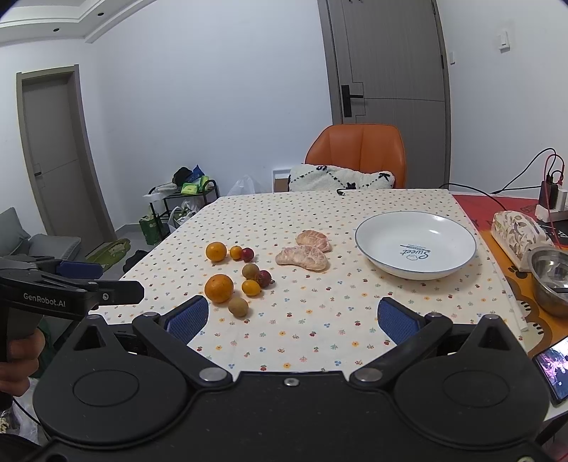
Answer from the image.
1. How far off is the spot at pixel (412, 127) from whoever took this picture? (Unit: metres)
1.66 m.
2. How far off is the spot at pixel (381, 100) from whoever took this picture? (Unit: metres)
1.63 m.
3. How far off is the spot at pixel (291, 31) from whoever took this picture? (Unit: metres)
1.51 m.
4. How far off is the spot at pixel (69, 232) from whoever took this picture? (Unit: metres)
1.98 m.
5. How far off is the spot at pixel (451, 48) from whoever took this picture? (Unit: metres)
1.21 m.
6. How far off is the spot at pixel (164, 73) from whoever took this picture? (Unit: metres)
1.80 m.
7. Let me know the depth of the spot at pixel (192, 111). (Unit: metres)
1.93 m.
